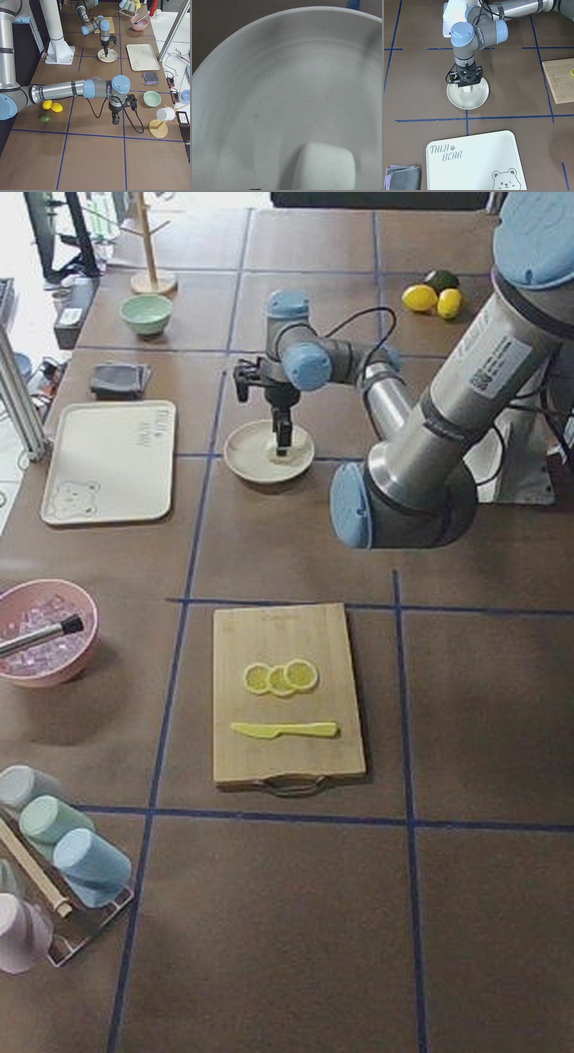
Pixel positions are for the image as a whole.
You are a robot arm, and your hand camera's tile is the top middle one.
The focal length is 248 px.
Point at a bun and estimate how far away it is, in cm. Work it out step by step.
Position in the image: (324, 166)
Edges: (295, 166), (355, 166)
Size in the image = 355 - 295 = 60 px
Real size ≈ 3.8 cm
Depth = focal length × real size / size in the image = 248 × 3.8 / 60 = 15.7 cm
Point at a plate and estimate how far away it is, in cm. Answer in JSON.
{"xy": [293, 69], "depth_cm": 18.3}
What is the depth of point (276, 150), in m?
0.181
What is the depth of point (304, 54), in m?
0.182
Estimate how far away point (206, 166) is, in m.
0.174
